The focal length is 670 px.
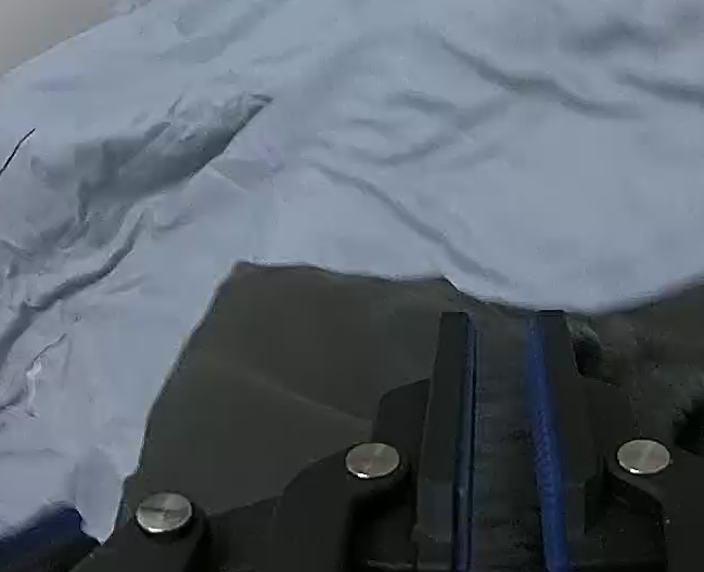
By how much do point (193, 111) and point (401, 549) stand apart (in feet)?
1.756

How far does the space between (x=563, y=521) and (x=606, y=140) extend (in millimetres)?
252

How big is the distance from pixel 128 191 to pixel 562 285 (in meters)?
0.452

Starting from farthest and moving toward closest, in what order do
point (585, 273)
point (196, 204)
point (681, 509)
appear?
point (196, 204) → point (585, 273) → point (681, 509)

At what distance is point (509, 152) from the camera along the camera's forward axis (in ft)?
1.072

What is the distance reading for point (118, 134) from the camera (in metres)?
0.570

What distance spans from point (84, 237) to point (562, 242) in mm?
493

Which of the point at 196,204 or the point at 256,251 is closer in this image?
the point at 256,251

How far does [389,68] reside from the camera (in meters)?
0.387

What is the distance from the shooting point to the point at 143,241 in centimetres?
60.7

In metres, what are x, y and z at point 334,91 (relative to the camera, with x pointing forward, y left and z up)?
(0.435, 0.013, 0.129)

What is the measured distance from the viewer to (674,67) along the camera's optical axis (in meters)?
0.272

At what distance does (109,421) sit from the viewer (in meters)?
0.515

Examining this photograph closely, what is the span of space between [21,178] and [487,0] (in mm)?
487

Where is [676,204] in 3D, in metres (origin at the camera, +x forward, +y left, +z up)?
(0.250, -0.132, 0.031)

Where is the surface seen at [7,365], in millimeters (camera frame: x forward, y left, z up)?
(661, 379, -101)

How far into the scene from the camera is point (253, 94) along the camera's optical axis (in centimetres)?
54.0

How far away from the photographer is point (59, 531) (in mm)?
236

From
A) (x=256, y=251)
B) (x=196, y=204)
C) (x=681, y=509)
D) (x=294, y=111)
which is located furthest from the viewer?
(x=196, y=204)

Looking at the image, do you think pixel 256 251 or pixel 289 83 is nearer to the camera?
pixel 256 251

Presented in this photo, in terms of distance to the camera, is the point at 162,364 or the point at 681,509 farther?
the point at 162,364

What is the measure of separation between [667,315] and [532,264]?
9.6cm

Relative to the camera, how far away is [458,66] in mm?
355
